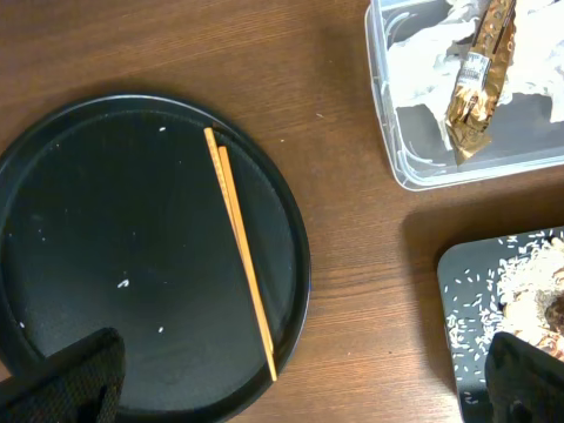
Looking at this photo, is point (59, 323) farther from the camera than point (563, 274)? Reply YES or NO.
YES
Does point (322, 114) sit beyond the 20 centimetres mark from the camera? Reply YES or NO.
YES
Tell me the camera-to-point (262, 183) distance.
Roughly 39.1 centimetres
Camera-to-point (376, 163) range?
Roughly 38.0 centimetres
